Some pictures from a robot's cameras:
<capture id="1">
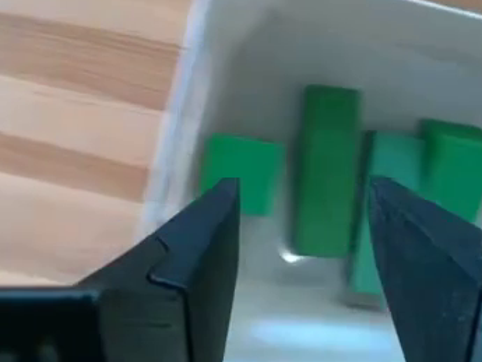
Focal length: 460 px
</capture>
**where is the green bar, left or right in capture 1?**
right

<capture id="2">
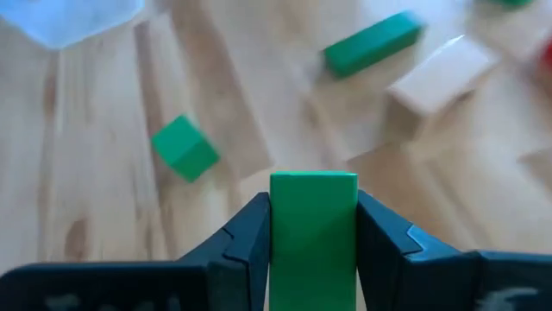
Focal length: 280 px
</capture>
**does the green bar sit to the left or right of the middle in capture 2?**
right

